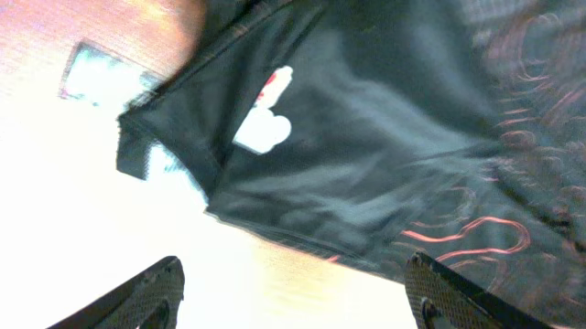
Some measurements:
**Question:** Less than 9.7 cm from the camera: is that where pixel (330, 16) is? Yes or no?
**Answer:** no

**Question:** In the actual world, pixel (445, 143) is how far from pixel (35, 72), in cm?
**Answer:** 27.2 cm

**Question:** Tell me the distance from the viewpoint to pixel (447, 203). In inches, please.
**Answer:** 10.8 in

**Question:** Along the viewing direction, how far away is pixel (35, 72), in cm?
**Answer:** 14.4 cm

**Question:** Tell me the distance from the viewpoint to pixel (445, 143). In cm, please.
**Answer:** 24.5 cm

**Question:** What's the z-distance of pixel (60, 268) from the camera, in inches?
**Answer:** 7.3 in

